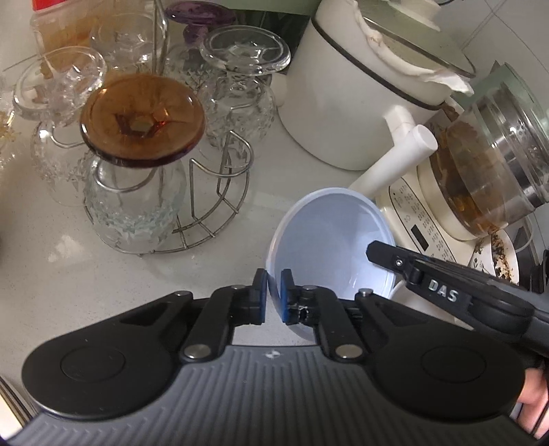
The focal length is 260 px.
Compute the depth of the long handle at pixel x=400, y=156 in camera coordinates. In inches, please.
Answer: 7.5 inches from the camera.
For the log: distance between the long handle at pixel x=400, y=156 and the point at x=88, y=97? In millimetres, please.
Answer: That's roughly 216 millimetres.
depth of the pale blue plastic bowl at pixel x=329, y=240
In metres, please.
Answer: Its depth is about 0.205 metres.
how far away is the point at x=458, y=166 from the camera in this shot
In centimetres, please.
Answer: It's about 23.5 centimetres away.
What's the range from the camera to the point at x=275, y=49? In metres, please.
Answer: The depth is 0.150 metres.
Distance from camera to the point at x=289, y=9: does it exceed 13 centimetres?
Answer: Yes.
